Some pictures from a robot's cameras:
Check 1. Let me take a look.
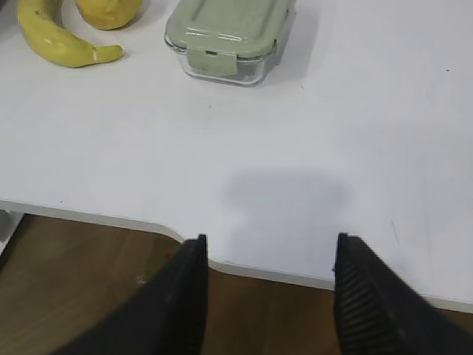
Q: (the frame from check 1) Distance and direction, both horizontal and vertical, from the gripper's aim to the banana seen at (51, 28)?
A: Jog 19.9 cm left and 2.4 cm up.
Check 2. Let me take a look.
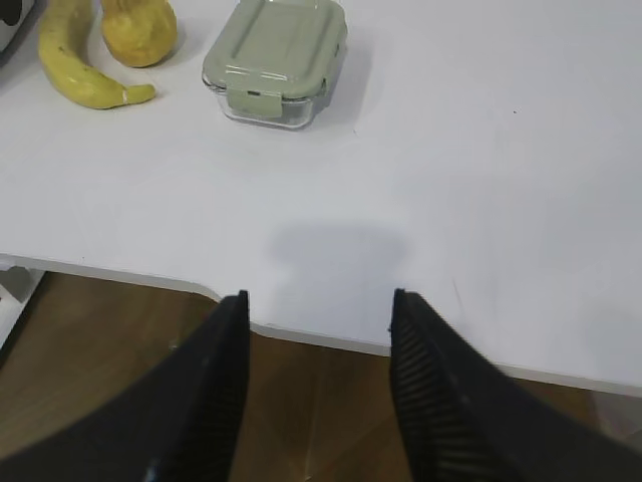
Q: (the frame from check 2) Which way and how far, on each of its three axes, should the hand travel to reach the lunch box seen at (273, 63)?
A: Should be 2.9 cm left, 2.7 cm up and 30.5 cm forward.
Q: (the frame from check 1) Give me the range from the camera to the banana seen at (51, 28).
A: 42.2 cm, roughly.
